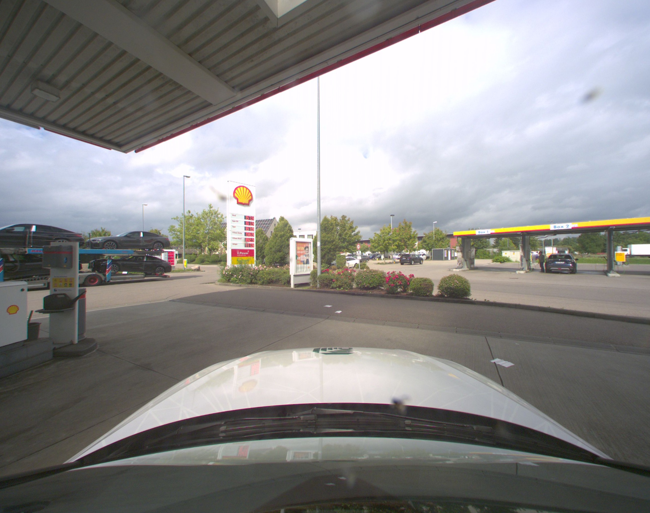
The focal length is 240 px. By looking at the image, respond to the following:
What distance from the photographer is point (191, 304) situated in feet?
28.8

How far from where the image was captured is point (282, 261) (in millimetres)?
32625

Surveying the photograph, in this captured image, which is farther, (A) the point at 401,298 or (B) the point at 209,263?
(B) the point at 209,263

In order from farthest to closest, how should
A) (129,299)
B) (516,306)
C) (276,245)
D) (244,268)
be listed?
(276,245) → (244,268) → (129,299) → (516,306)

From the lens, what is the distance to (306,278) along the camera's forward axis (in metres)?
13.9

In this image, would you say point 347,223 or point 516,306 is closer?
point 516,306

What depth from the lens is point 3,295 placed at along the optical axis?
10.5 ft

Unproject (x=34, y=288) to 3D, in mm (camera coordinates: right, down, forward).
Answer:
(-4356, 495, 3593)

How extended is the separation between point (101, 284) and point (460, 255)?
1133 inches

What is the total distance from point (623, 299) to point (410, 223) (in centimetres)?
3397

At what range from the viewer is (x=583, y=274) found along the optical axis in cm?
1687

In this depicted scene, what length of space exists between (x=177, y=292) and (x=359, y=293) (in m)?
9.21

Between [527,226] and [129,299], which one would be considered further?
[527,226]

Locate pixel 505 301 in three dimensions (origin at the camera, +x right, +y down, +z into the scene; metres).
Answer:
(6.30, 1.65, 8.70)

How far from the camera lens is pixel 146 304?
8.99 meters

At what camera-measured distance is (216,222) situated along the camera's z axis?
2414 inches

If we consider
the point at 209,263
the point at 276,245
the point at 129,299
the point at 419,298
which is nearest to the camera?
the point at 419,298

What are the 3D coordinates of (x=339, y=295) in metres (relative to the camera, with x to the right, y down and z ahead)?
(0.42, 1.62, 9.87)

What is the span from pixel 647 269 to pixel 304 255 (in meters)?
31.0

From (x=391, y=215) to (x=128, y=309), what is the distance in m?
38.7

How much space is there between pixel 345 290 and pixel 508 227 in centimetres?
1717

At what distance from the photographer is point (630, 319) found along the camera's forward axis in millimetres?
5503

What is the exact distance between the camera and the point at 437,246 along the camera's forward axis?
5503cm
